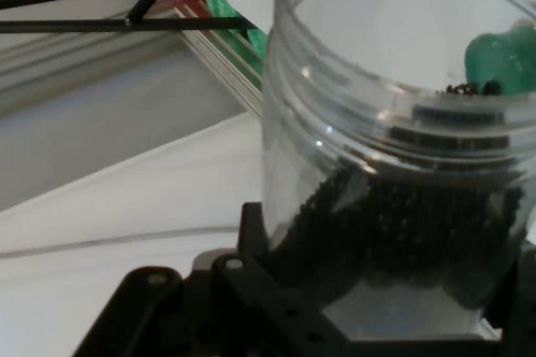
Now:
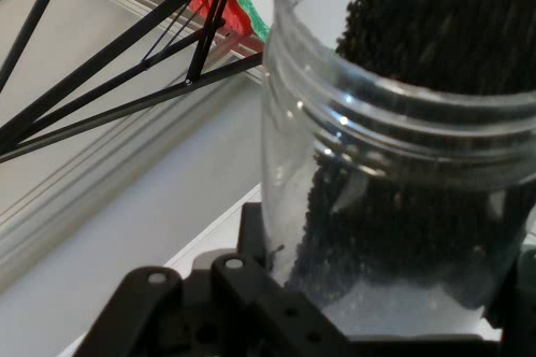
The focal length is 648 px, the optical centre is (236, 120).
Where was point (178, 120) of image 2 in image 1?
[100, 57]
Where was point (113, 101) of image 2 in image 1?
[42, 14]
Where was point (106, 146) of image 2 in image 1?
[18, 58]
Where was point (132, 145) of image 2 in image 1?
[45, 66]
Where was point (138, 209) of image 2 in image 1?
[31, 130]
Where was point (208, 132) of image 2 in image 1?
[127, 79]
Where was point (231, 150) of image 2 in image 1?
[144, 103]
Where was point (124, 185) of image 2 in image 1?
[23, 102]
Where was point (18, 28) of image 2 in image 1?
out of view
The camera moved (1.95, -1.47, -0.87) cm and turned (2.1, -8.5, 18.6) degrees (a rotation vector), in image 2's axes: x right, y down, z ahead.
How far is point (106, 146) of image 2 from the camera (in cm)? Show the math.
Same point in image 1: (18, 58)
Lens distortion: small
With the camera's turn undone = (18, 58) rotated by (-2.1, 8.5, -18.6) degrees = (115, 138)
Parallax in x = 115 - 106 = 9 px, too small to triangulate
Estimated depth ≈ 114.6 cm
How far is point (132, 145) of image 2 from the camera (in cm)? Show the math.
Same point in image 1: (45, 66)
Lens distortion: small
With the camera's turn undone = (45, 66) rotated by (-2.1, 8.5, -18.6) degrees = (141, 137)
Parallax in x = 141 - 132 = 9 px, too small to triangulate
Estimated depth ≈ 115.3 cm
